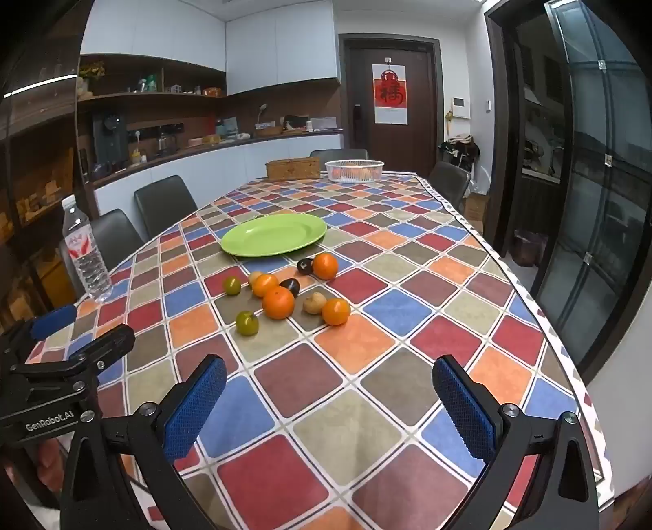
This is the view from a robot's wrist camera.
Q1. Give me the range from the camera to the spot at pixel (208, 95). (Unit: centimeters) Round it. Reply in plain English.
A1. From the lens, the spot at pixel (208, 95) is about 157 cm away.

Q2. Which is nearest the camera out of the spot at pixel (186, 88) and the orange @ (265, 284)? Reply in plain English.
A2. In the depth comparison of the spot at pixel (186, 88) and the orange @ (265, 284), the closer one is the orange @ (265, 284).

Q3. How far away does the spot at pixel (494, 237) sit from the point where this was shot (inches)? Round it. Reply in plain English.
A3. The z-distance from the camera to the spot at pixel (494, 237) is 71 in.

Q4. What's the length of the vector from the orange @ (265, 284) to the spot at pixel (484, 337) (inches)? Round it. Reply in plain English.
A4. As the crow flies, the orange @ (265, 284) to the spot at pixel (484, 337) is 11 in.

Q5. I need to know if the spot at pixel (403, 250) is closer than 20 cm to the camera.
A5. Nope

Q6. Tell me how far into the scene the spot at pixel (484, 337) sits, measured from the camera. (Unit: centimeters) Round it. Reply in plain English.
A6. The range from the camera to the spot at pixel (484, 337) is 25 cm.

